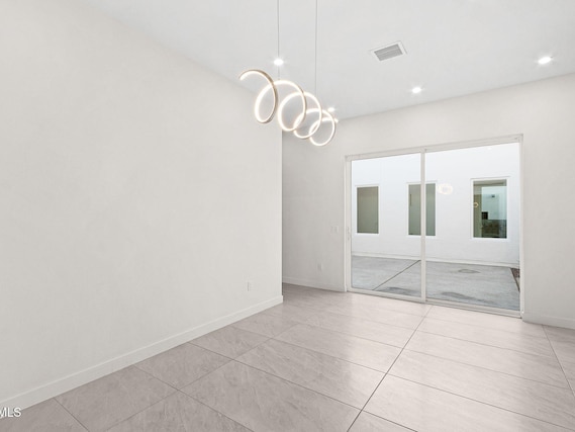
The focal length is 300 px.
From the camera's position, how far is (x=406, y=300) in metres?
4.95

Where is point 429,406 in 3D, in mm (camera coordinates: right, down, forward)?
(1013, 1358, 2165)

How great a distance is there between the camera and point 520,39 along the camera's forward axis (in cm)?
310

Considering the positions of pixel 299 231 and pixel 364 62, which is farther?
pixel 299 231

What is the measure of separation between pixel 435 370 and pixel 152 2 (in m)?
4.01

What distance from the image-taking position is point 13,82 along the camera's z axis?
1997mm

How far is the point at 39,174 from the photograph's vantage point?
211cm

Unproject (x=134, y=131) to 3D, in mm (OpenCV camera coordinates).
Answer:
(-1447, -803, 2730)

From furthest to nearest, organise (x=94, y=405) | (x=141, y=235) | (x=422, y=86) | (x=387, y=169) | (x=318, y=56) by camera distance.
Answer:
(x=387, y=169)
(x=422, y=86)
(x=318, y=56)
(x=141, y=235)
(x=94, y=405)

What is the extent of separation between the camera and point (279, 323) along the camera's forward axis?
382 centimetres

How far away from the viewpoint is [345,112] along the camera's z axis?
16.9ft

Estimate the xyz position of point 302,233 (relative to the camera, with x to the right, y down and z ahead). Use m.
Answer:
(0.29, 0.34, 5.91)

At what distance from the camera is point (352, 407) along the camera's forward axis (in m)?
2.12

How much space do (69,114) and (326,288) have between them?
4.73 meters

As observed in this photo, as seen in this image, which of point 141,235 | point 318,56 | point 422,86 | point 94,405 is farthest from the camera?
point 422,86

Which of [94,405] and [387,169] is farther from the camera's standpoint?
[387,169]

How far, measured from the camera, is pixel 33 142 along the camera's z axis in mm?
2079

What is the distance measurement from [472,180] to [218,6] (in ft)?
13.9

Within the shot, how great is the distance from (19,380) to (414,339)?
3.58 metres

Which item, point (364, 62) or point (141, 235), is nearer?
point (141, 235)

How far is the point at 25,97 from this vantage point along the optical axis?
2.05m

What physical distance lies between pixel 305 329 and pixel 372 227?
9.42 feet

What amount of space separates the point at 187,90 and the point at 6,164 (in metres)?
1.86
